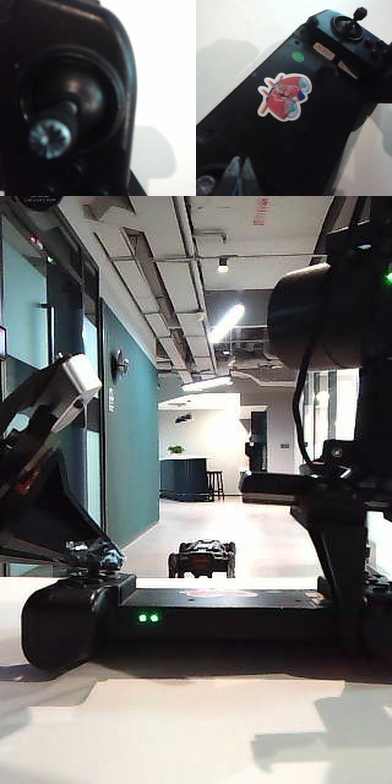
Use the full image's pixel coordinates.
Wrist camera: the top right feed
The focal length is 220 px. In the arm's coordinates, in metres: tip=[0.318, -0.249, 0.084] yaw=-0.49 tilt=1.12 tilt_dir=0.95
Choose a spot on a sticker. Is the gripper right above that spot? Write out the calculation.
Sticker: at (284, 96)
Where the gripper would land: (222, 187)
Gap right in the image: about 0.031 m
Gap up in the image: about 0.054 m
Image right, in the arm's axes = (cos(yaw), sin(yaw)) = (cos(-0.49), sin(-0.49)) = (0.882, -0.471)
Image up, in the arm's axes = (-sin(yaw), cos(yaw)) = (0.471, 0.882)
Move = gap right * image right + gap up * image up = 0.031 * (0.882, -0.471) + 0.054 * (0.471, 0.882) = (0.053, 0.033) m
Goal = tip + move = (0.318, -0.249) + (0.053, 0.033) = (0.371, -0.216) m
Length of the move = sqrt(0.053^2 + 0.033^2) = 0.062 m
Lined up (within 0.02 m)? 0.062 >= 0.02, so no
